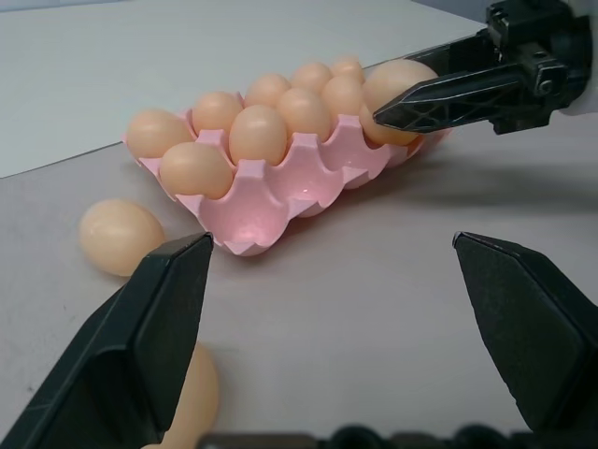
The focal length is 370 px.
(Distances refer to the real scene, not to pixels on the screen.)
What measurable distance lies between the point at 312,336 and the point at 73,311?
0.394ft

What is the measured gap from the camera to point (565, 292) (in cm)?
6.8

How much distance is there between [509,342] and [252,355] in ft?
0.395

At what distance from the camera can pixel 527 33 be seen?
18.4 centimetres

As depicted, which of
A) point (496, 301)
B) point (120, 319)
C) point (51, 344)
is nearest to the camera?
point (120, 319)

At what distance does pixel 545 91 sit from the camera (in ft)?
0.571

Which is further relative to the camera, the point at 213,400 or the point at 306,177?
the point at 306,177

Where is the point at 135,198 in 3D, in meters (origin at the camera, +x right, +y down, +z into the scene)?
(-0.111, -0.019, 0.247)

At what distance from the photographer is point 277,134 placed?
0.241 m

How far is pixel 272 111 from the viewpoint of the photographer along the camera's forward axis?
0.810ft

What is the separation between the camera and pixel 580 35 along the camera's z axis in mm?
176

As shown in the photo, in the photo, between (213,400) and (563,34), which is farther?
(563,34)

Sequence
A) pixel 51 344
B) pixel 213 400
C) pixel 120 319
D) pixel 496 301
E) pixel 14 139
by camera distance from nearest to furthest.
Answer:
1. pixel 120 319
2. pixel 496 301
3. pixel 213 400
4. pixel 51 344
5. pixel 14 139

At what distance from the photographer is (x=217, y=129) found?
0.251 metres

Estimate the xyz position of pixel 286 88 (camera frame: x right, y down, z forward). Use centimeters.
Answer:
(-1.0, -10.6, 28.2)

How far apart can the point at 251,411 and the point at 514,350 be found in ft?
0.370

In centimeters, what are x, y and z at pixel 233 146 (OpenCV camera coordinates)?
(-4.4, -5.3, 24.1)

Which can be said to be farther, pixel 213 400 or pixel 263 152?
pixel 263 152

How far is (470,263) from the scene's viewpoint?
9.7 centimetres

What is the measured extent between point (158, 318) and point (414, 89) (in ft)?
0.592

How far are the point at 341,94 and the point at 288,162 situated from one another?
8.3cm

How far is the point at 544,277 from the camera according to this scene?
0.072 m

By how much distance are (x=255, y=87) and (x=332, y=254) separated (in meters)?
0.148
